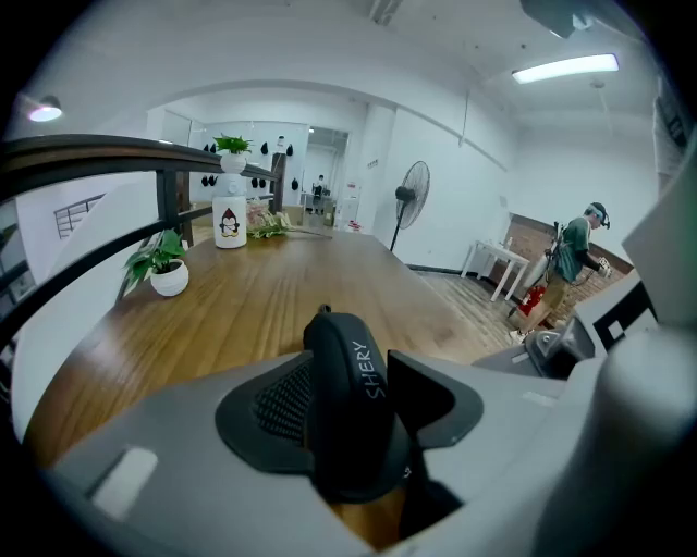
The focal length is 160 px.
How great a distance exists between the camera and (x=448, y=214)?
2.156 metres

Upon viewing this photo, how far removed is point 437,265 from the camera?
2.551 m

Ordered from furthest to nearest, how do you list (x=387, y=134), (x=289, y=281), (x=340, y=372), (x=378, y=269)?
1. (x=387, y=134)
2. (x=378, y=269)
3. (x=289, y=281)
4. (x=340, y=372)

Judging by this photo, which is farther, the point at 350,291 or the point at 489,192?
the point at 489,192

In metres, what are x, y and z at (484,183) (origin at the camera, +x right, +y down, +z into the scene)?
(2.129, -1.494, 1.993)

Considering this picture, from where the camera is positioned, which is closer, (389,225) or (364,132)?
(389,225)

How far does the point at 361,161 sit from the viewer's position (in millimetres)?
2758

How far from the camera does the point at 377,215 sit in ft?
6.509

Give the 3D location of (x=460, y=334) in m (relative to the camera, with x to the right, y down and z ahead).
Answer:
(0.180, 0.097, 0.234)

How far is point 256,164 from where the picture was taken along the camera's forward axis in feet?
8.651

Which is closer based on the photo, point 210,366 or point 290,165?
point 210,366

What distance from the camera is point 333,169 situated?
4555 millimetres

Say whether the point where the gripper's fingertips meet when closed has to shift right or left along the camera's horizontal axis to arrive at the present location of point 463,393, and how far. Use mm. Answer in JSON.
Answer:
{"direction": "right", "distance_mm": 36}

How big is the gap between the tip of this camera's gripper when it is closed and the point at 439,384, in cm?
6.1

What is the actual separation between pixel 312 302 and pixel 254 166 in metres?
1.094

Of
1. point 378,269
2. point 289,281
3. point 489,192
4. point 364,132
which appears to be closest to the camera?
point 289,281

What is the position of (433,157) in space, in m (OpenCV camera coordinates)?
(1.076, -1.555, 1.728)

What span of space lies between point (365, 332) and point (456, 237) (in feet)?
9.471

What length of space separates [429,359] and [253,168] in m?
1.233

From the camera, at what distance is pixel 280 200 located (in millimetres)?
1678

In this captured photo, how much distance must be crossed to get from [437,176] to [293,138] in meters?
2.762

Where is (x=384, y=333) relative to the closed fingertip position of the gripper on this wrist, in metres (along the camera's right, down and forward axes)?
(0.038, 0.026, 0.106)

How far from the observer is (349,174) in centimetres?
290.4

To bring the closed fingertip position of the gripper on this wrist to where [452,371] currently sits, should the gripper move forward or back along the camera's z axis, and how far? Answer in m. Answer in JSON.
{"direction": "back", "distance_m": 0.046}

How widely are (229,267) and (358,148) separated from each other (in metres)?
3.628

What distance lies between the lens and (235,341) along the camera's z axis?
0.154 meters

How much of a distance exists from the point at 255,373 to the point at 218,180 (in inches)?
17.12
